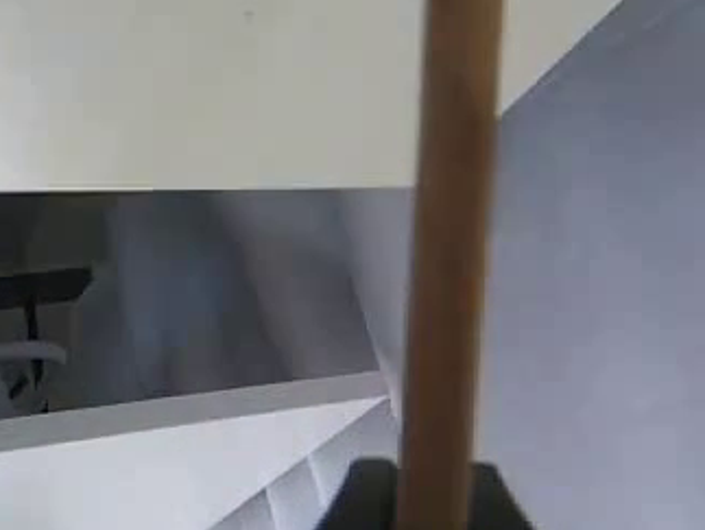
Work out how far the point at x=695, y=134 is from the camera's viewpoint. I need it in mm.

620 mm

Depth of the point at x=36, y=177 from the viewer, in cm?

45.4 cm

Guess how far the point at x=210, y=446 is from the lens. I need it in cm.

85.8 cm

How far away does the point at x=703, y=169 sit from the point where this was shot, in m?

0.616 m

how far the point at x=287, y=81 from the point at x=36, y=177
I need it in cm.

11.3 cm

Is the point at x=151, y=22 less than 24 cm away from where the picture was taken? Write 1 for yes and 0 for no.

0

